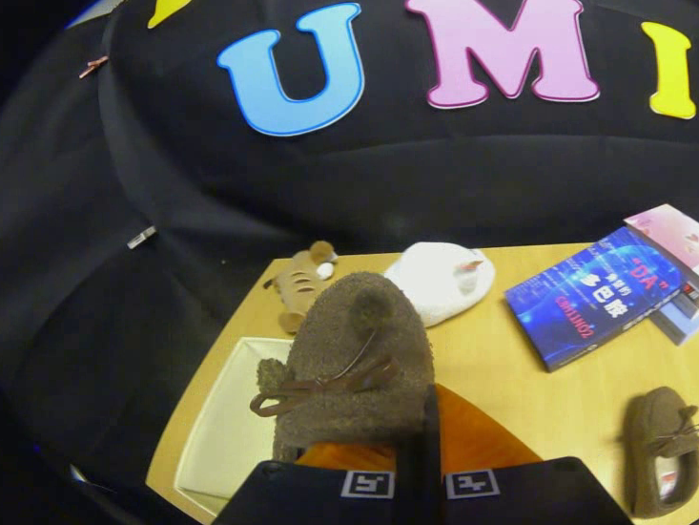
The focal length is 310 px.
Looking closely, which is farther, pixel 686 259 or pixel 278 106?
pixel 278 106

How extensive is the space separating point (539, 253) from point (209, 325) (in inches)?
40.48

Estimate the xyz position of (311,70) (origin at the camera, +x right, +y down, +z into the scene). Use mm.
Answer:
(-104, -436, 517)

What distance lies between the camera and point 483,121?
0.503 metres

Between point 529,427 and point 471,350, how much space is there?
16.6 cm

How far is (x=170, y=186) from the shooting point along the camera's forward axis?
2.683ft

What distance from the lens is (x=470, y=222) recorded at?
661 mm

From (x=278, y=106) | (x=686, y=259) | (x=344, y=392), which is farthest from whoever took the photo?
(x=278, y=106)

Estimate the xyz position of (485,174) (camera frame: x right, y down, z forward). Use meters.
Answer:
(0.272, -0.211, 0.575)

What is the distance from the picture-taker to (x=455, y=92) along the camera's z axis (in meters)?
0.479

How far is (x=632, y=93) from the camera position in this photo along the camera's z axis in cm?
33.8

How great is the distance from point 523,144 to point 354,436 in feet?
2.070

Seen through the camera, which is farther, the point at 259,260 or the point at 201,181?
the point at 259,260

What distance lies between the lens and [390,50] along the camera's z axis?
1.489ft

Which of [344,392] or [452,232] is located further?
[452,232]

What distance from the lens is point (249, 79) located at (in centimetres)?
55.7

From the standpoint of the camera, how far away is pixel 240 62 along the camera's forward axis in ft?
1.741

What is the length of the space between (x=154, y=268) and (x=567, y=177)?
1.175 meters

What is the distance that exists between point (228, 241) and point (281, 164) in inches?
14.20

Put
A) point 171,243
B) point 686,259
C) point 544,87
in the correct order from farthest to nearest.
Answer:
point 171,243, point 544,87, point 686,259

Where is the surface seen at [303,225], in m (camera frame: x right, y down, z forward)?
(-0.123, -0.109, 0.818)

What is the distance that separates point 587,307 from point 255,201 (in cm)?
79.0

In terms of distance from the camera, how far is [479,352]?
1.388 feet
